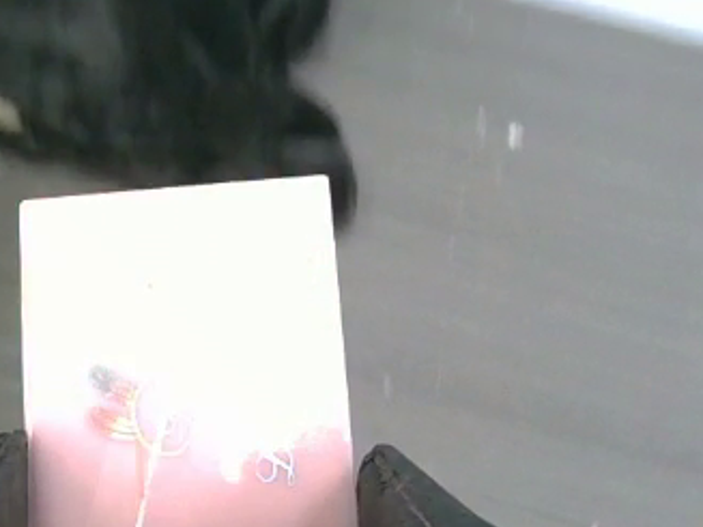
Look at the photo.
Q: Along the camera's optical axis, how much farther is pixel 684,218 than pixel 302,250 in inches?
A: About 13.5 inches further away.
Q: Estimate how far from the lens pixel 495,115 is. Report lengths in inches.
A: That's 20.0 inches.
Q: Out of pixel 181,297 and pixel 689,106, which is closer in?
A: It looks like pixel 181,297 is nearer.
